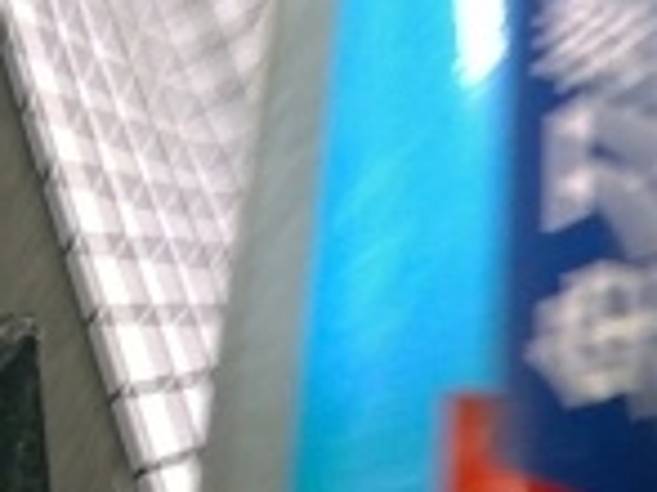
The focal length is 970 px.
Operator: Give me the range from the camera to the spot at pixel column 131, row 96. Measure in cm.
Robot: It's about 20.6cm away.
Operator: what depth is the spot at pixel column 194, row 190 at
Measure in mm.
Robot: Approximately 215mm.
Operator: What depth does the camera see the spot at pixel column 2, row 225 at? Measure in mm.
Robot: Roughly 1003mm.
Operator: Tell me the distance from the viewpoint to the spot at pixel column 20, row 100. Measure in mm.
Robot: The camera is 163mm from the spot at pixel column 20, row 100.
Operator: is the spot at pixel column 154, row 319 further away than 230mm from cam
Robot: no
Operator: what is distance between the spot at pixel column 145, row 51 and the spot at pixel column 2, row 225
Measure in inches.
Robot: Somewhere around 32.8in.
